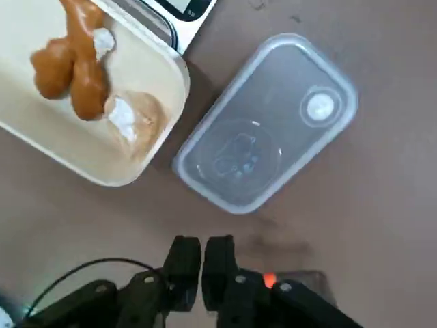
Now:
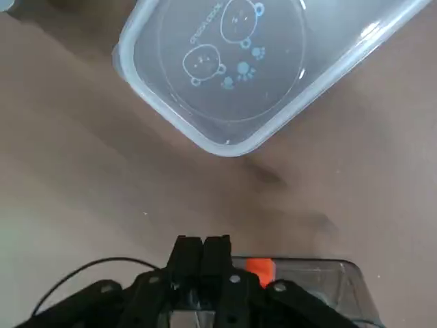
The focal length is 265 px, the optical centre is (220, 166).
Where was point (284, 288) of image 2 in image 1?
on the gripper
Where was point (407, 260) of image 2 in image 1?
[363, 267]
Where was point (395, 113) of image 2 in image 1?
[333, 183]
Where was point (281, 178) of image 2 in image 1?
[275, 223]
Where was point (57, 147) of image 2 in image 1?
[132, 215]
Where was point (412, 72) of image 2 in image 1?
[337, 163]
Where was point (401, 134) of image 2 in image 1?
[340, 193]
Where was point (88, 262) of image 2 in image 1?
hidden
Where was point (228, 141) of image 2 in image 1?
[240, 204]
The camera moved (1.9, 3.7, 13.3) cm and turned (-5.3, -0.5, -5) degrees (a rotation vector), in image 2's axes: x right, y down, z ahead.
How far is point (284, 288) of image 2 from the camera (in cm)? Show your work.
In image 1: it moves with the camera, so can't triangulate
Depth: about 9.7 cm
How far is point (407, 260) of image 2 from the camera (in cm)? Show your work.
In image 1: (363, 267)
Lens distortion: small
With the camera's turn undone = (363, 267) rotated by (5.3, 0.5, 5) degrees = (353, 252)
Parallax in x = 353 - 407 = -54 px
Pixels from centre = 353 - 220 = 133 px
Depth = (focal length * move right - pixels from centre * move ahead) / parallax = (265 * 1.9 - 133 * 13.3) / (-54) = (503.5 - 1768.9) / (-54) = -1265.4 / (-54) = 23.4 cm
